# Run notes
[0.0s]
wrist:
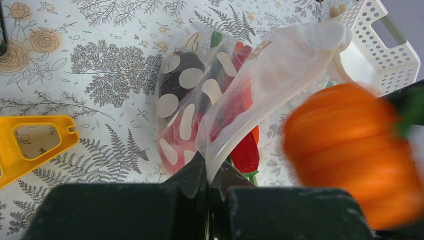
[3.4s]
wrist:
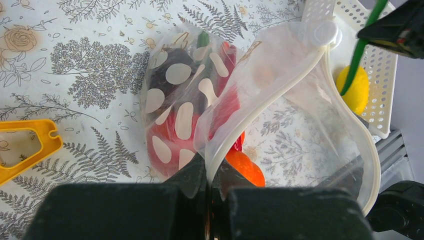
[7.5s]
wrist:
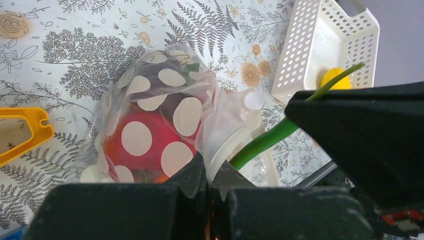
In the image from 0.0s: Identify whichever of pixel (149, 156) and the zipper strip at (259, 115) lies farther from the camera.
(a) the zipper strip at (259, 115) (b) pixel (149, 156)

b

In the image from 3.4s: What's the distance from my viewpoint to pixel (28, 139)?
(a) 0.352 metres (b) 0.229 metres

b

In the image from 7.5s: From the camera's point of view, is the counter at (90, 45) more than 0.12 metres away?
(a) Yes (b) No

a

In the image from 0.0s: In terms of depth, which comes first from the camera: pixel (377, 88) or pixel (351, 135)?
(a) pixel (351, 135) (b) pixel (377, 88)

a

